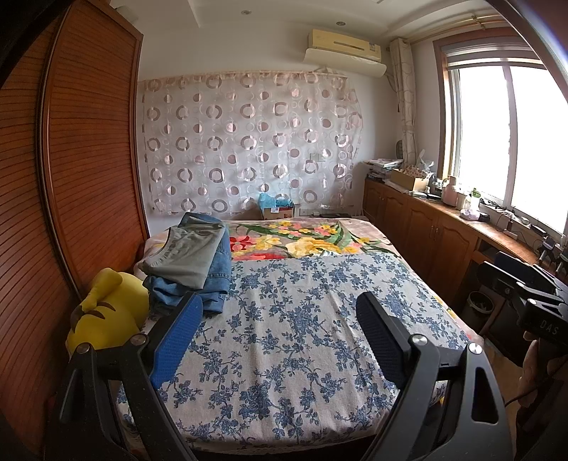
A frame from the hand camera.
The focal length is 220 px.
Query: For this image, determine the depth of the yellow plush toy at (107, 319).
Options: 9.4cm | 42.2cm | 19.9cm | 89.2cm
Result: 42.2cm
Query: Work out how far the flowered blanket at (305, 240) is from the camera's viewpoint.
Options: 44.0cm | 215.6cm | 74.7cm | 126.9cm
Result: 126.9cm
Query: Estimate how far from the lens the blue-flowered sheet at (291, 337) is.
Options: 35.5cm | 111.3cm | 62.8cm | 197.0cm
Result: 35.5cm
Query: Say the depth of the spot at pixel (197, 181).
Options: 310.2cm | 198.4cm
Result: 198.4cm
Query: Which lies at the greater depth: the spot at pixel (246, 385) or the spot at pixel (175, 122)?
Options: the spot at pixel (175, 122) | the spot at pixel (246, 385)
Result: the spot at pixel (175, 122)
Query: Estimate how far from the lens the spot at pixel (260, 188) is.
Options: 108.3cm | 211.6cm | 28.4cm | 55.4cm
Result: 211.6cm
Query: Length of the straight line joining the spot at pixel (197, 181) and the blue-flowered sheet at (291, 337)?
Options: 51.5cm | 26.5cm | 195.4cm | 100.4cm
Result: 195.4cm
